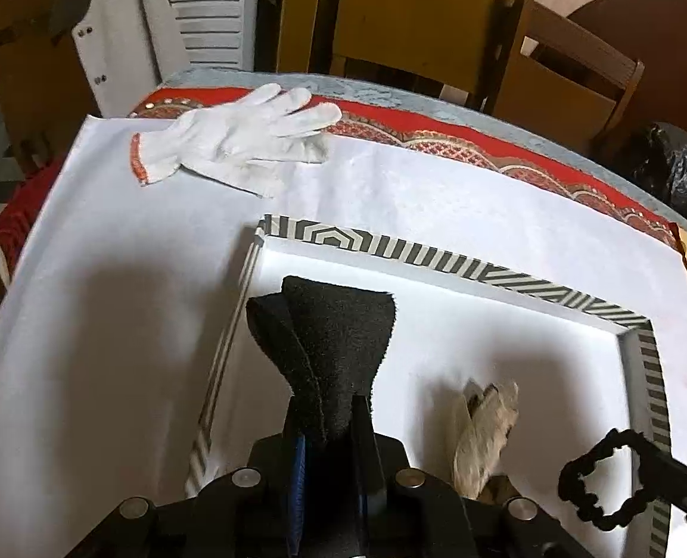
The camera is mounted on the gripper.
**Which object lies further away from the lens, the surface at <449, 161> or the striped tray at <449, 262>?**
the surface at <449, 161>

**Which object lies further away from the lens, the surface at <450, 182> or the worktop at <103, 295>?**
the surface at <450, 182>

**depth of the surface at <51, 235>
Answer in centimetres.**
22.3 centimetres

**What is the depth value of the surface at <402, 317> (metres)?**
0.232 metres

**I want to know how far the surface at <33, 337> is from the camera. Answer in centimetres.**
17.9 centimetres

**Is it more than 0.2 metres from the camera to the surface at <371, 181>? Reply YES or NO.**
YES

